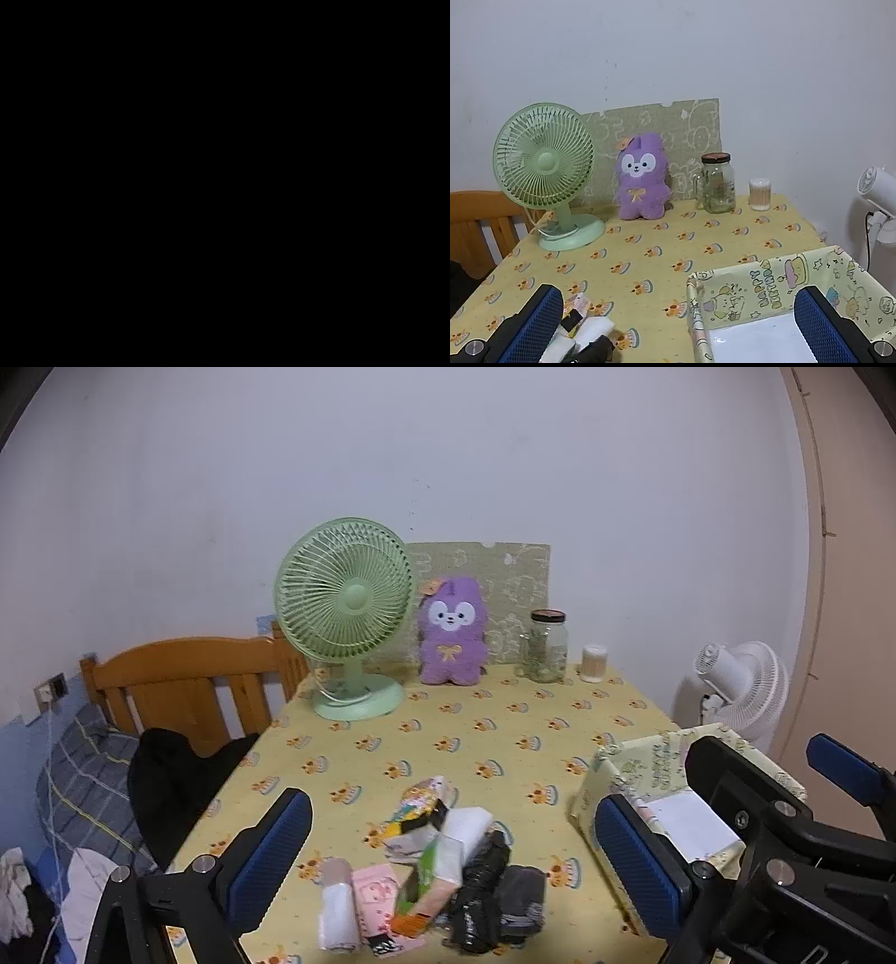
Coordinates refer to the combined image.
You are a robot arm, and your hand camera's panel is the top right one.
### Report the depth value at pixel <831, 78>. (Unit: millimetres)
689 mm.

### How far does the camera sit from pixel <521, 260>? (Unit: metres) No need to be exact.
0.55 m.

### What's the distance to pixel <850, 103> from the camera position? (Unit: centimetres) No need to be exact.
71 cm.

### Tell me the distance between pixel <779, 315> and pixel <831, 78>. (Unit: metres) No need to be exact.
0.69 m.

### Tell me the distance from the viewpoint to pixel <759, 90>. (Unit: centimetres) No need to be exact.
72 cm.

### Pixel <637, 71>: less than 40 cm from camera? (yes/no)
No.

